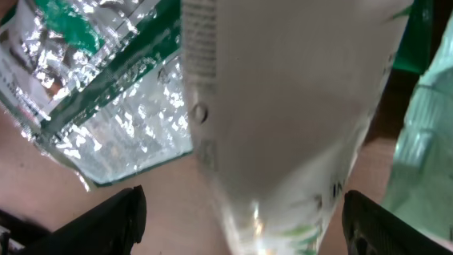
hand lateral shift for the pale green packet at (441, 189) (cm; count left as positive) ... -6.7
